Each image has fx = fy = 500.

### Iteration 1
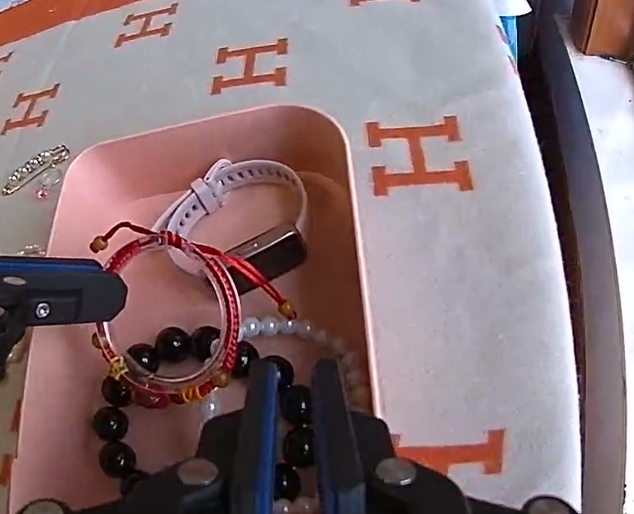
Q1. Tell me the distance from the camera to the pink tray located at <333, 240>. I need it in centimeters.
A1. Roughly 21.3 cm.

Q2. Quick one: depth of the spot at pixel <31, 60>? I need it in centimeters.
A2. Roughly 35.0 cm.

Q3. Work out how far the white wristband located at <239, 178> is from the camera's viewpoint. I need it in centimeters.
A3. Roughly 23.2 cm.

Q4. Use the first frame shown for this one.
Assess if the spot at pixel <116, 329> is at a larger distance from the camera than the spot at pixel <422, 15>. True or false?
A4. False.

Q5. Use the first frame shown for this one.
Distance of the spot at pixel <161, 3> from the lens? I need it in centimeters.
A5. Roughly 34.4 cm.


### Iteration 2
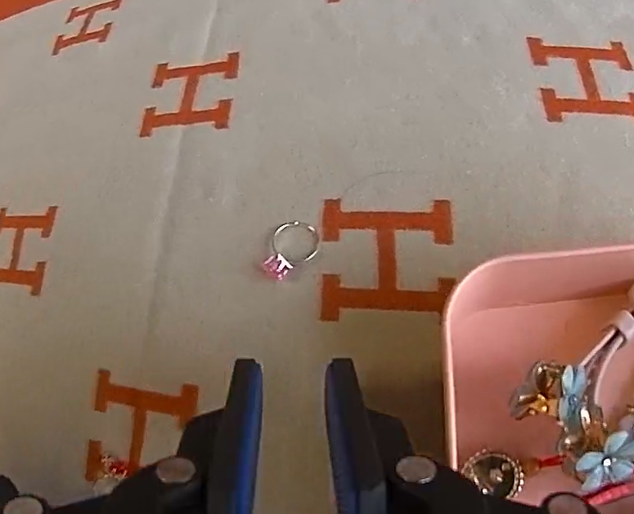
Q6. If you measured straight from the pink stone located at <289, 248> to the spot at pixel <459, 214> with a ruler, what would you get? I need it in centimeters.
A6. Roughly 6.1 cm.

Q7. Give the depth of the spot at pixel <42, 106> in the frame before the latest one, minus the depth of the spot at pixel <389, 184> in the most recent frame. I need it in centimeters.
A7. 13.5 cm.

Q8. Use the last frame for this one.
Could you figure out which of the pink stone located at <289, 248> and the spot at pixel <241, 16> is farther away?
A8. The spot at pixel <241, 16>.

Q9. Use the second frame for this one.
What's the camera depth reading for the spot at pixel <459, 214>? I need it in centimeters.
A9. Roughly 16.8 cm.

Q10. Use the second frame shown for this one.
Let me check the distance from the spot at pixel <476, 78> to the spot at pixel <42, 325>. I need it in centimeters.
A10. Roughly 21.0 cm.

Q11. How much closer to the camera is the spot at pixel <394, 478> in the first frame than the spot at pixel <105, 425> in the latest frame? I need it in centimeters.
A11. 9.6 cm.

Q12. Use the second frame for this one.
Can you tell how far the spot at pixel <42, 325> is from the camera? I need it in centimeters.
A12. Roughly 19.4 cm.

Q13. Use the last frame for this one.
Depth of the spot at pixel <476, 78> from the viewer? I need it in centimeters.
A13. Roughly 18.5 cm.

